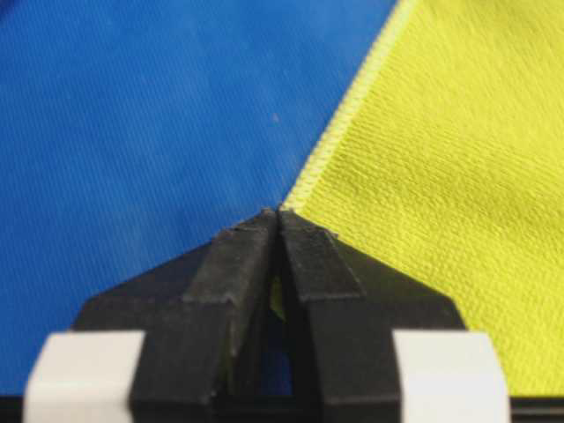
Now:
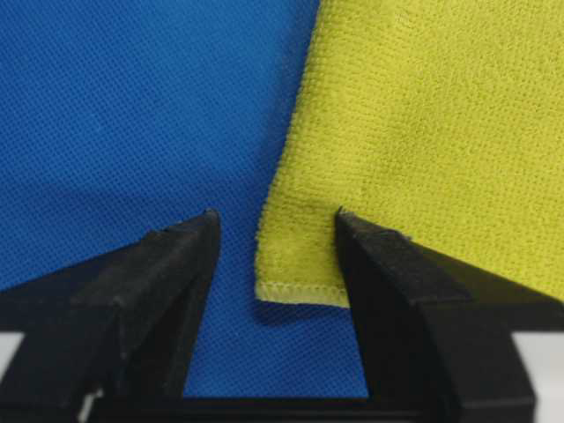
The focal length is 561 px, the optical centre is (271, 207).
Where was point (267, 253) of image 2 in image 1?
out of view
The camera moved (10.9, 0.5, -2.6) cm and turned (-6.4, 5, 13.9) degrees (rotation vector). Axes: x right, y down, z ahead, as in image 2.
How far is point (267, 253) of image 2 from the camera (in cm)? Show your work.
Match in image 1: out of view, so can't triangulate
Estimated depth ≈ 16.0 cm
